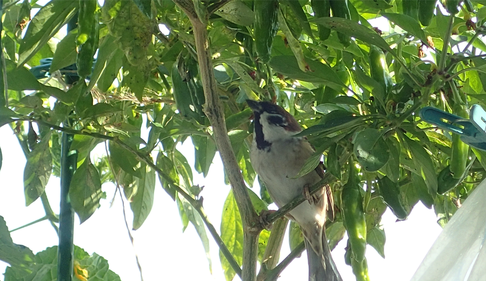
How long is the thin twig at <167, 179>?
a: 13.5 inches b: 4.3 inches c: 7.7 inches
c

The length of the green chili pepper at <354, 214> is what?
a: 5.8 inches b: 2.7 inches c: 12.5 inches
b

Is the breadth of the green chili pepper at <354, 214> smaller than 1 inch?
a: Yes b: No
a

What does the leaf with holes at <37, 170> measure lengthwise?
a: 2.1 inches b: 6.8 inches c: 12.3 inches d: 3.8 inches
a

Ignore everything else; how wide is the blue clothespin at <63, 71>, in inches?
0.6 inches

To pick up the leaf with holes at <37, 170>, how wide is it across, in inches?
0.8 inches

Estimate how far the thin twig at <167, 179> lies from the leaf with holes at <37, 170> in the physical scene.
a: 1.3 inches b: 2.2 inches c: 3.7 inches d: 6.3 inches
c

